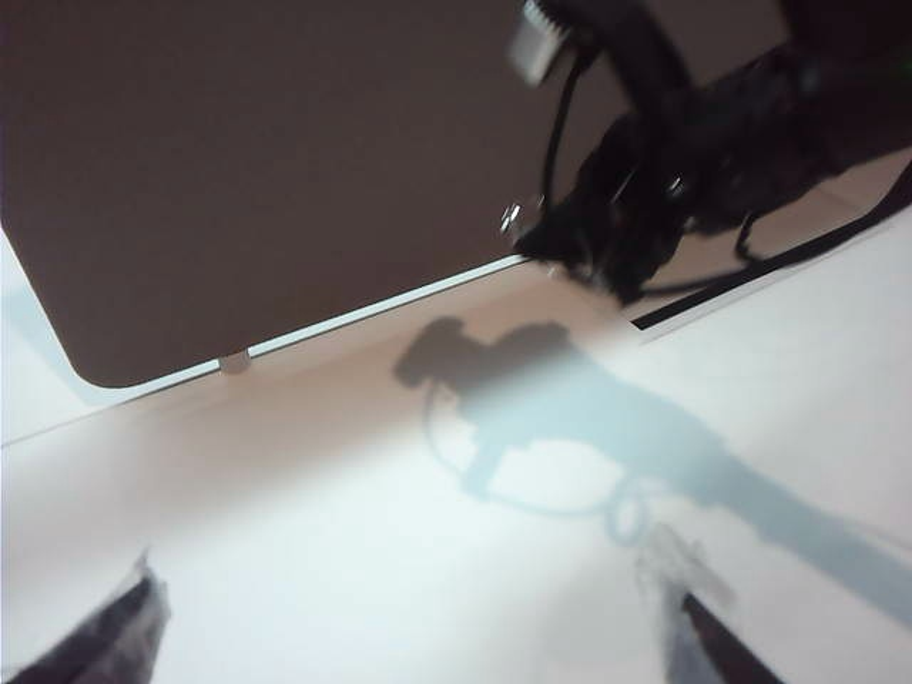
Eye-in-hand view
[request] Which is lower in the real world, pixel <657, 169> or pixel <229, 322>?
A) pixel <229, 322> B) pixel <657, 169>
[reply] A
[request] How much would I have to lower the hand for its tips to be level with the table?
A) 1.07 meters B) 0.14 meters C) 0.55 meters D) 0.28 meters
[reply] D
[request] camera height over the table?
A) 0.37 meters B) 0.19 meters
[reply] A
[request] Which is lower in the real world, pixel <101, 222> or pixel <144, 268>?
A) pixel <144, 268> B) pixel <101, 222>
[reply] A
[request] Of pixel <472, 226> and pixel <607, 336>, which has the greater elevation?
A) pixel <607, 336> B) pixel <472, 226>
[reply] B
